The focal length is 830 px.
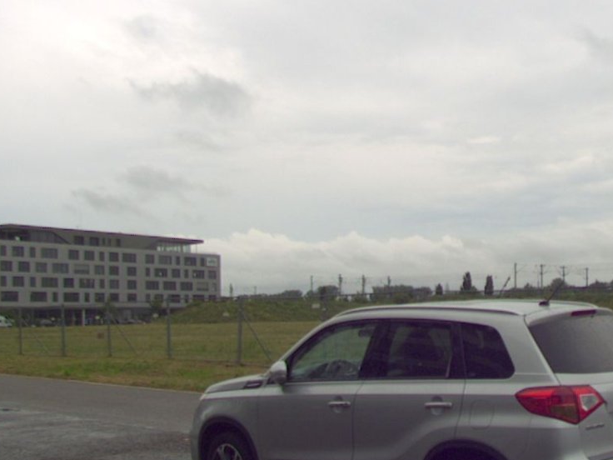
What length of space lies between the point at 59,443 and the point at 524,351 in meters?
7.33

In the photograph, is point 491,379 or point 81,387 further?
point 81,387

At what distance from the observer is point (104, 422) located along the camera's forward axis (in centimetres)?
1236

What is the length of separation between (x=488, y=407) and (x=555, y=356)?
0.49 metres

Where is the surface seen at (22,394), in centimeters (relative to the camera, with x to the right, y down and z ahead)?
(-531, 311, 1684)

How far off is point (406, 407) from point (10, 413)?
33.2 ft

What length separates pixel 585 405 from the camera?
179 inches

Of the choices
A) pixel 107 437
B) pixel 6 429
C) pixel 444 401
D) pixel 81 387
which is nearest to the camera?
pixel 444 401

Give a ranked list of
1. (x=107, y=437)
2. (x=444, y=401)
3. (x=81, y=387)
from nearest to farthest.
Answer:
1. (x=444, y=401)
2. (x=107, y=437)
3. (x=81, y=387)

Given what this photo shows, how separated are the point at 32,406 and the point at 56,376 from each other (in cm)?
614

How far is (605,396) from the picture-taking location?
462 cm

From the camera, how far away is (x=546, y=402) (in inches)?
180

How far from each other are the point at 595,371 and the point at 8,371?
20.9 metres

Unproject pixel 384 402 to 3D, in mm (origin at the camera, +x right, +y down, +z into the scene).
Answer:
(519, 1093, 5374)

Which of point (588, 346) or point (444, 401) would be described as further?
point (444, 401)

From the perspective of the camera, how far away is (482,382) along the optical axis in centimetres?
483

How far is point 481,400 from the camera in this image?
15.8 feet

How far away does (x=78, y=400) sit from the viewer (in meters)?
15.4

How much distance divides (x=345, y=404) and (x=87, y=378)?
14740 millimetres

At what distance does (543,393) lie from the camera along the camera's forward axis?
178 inches

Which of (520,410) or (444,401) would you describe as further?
(444,401)

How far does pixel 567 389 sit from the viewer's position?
4550mm

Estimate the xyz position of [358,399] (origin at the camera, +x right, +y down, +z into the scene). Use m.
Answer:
(0.36, 1.11, 5.51)
